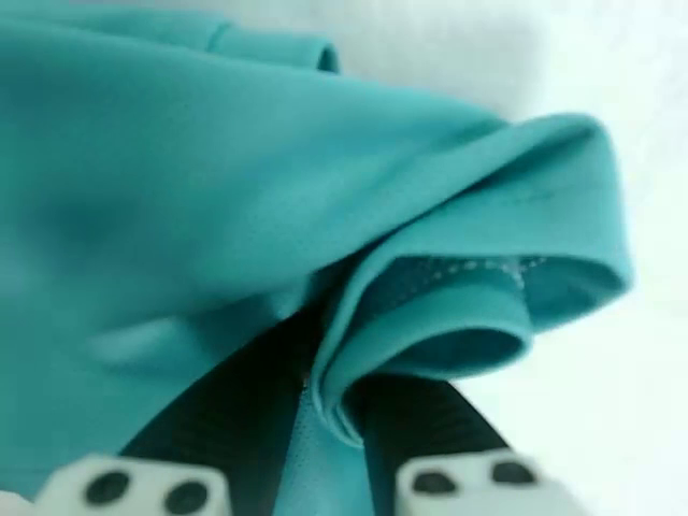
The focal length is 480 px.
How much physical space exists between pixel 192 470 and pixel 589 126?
0.09 m

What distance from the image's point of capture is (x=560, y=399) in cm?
14.5

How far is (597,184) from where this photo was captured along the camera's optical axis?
0.10m

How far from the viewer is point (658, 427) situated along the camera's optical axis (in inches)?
5.79

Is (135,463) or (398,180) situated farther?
(398,180)

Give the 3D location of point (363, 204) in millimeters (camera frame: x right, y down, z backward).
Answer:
(2, -12, -105)

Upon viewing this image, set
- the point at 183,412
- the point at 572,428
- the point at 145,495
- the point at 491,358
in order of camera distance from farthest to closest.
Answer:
the point at 572,428, the point at 491,358, the point at 183,412, the point at 145,495

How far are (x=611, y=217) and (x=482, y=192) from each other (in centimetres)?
2.7

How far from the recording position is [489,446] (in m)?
0.09

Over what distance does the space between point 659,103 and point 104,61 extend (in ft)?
0.35

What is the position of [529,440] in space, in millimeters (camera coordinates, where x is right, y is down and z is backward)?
(57, 59, -158)

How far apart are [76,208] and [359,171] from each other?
6.7cm

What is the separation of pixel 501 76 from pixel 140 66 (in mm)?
71

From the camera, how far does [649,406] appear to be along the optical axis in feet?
0.47

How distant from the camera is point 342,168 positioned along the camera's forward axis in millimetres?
103

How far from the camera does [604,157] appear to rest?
9.8cm

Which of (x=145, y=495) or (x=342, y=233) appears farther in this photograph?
(x=342, y=233)

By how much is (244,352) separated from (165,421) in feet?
0.09

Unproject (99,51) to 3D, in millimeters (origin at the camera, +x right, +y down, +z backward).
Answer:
(-50, -41, -95)

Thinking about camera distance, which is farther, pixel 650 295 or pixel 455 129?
pixel 650 295

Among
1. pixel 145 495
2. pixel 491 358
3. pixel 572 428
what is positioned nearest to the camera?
pixel 145 495

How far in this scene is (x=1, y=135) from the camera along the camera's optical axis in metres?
0.10

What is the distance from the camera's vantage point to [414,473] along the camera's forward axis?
7.5 centimetres
